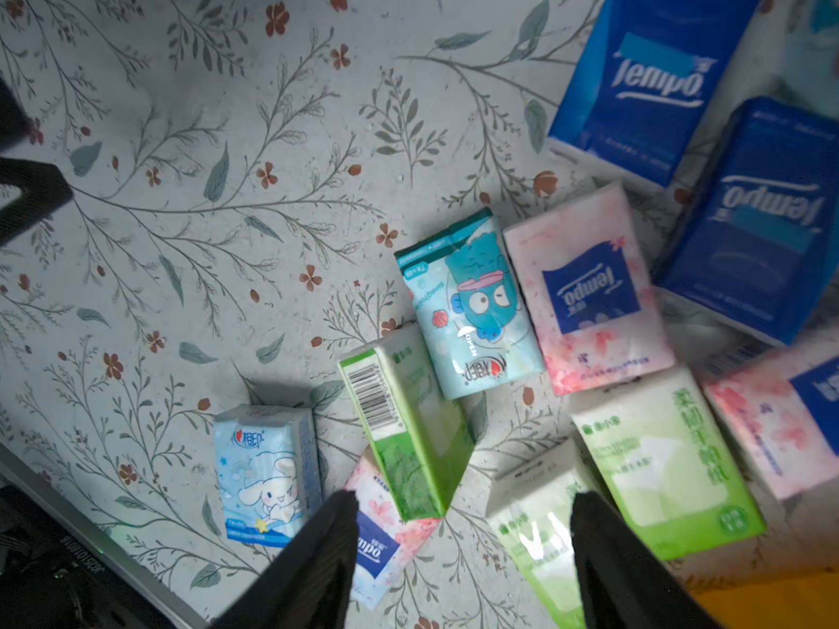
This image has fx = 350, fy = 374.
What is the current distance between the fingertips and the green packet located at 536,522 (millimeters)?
92 mm
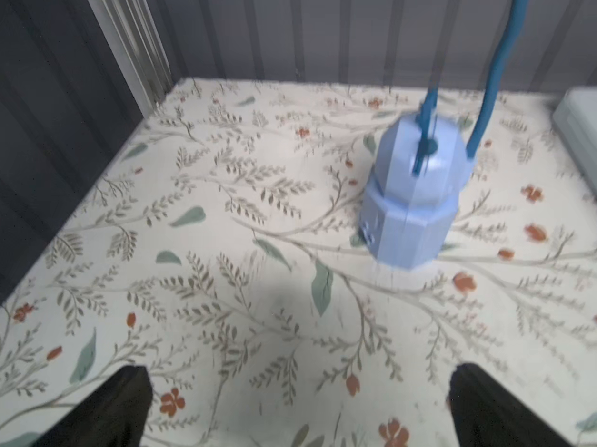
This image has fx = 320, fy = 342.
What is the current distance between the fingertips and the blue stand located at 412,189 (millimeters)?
122 mm
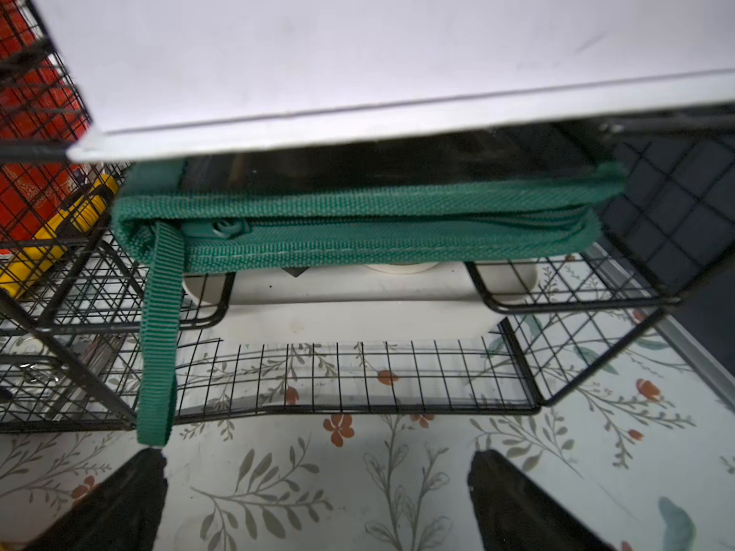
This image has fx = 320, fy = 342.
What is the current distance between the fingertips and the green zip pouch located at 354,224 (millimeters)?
75 mm
